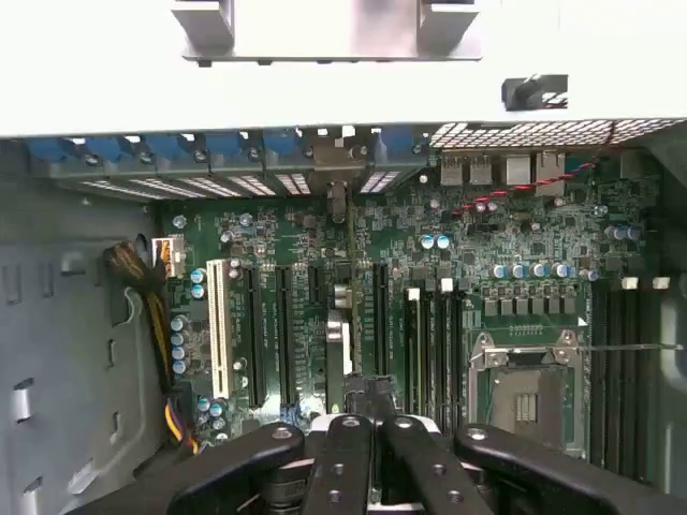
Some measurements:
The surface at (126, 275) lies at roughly 20.1 centimeters from the camera.
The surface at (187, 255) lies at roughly 26.8 centimeters from the camera.
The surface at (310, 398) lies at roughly 27.5 centimeters from the camera.
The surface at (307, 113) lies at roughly 11.8 centimeters from the camera.
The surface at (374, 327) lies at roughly 27.2 centimeters from the camera.
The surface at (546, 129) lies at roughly 19.5 centimeters from the camera.
